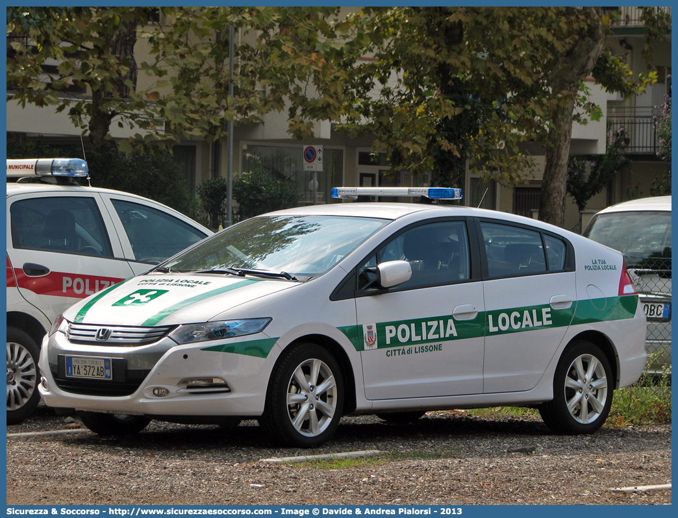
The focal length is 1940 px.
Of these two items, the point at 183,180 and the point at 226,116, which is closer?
the point at 226,116

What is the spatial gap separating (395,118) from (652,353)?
52.5 feet

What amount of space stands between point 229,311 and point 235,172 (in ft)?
105

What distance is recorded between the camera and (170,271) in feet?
45.5

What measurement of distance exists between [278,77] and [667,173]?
34728 millimetres

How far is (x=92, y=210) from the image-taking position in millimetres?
15883

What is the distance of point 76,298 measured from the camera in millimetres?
15219

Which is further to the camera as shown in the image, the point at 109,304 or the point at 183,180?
the point at 183,180

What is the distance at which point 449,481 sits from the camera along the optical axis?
1059 cm

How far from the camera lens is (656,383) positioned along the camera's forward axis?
18594mm

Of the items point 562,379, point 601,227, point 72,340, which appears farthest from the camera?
point 601,227

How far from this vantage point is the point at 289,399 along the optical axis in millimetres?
12047

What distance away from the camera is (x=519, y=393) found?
47.4 ft

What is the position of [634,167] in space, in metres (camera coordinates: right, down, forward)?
(10.20, -3.15, 67.00)

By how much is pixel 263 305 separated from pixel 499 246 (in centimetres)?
321

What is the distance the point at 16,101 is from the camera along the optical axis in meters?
35.4

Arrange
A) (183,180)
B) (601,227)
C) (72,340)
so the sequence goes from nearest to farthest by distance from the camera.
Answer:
(72,340) < (601,227) < (183,180)

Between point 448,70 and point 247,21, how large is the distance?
6297mm

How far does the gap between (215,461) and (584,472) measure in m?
2.19

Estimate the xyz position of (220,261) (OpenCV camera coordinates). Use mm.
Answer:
(-835, 16, 13664)

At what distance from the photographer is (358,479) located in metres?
10.5

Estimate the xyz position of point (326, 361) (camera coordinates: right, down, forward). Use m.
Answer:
(-0.08, 0.65, 12.38)

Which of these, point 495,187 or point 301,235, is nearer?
point 301,235
